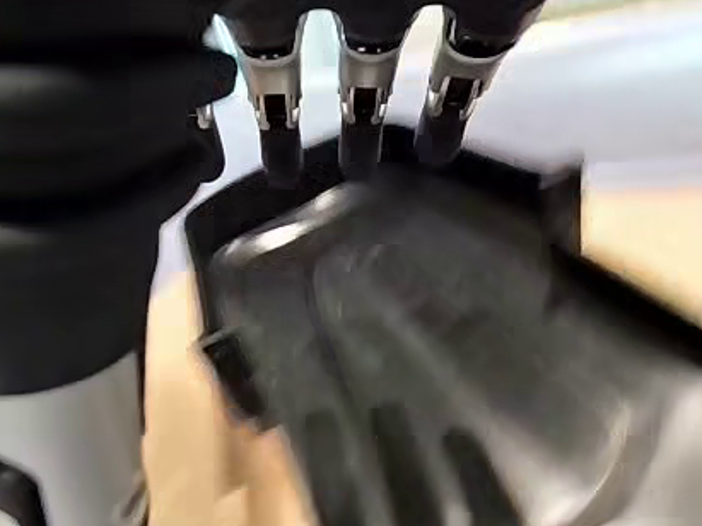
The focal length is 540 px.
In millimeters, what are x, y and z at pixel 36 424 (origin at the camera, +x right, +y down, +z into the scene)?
(-39, 20, 65)

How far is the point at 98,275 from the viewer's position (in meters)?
0.06

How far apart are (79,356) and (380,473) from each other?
7.10 inches

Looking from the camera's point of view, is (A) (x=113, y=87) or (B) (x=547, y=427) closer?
(A) (x=113, y=87)

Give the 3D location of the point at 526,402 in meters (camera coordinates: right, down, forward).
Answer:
(0.075, 0.060, 0.234)

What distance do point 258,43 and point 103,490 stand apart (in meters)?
0.09

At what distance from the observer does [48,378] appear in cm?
6.2

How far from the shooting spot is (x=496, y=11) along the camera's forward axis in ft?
0.30

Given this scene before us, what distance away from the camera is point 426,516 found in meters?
0.20

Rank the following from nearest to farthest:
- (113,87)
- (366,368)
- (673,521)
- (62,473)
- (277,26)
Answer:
(113,87) < (62,473) < (277,26) < (673,521) < (366,368)

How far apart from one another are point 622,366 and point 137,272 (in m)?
0.23

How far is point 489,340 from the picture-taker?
0.26 metres

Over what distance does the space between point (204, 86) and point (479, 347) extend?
226 millimetres

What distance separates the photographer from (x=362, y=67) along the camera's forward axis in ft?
0.47

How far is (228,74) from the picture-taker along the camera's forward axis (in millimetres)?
63

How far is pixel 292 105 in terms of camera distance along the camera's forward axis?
152mm

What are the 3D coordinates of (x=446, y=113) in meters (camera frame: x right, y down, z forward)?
(0.027, -0.042, 0.154)

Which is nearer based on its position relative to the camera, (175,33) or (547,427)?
(175,33)

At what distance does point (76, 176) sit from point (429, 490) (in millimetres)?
195

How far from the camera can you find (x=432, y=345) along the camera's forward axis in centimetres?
26.9

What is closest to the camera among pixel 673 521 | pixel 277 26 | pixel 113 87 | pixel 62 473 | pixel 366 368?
pixel 113 87

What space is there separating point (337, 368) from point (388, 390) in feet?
0.10

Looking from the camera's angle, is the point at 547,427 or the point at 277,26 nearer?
the point at 277,26
